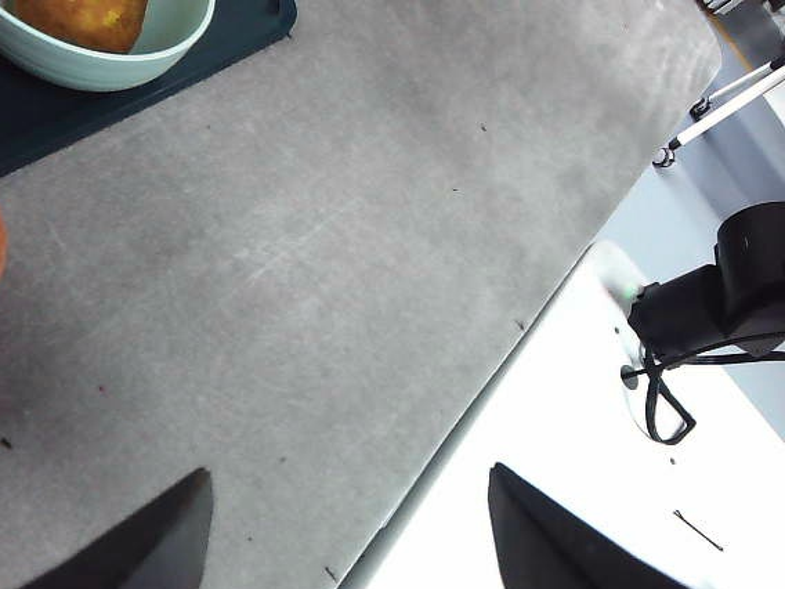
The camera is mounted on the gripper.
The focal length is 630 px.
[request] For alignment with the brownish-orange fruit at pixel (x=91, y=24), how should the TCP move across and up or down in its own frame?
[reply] 121mm left, then 102mm up
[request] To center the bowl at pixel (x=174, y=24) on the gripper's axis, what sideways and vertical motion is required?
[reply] 93mm left, then 106mm up
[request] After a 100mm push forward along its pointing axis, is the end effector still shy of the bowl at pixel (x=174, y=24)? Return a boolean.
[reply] True
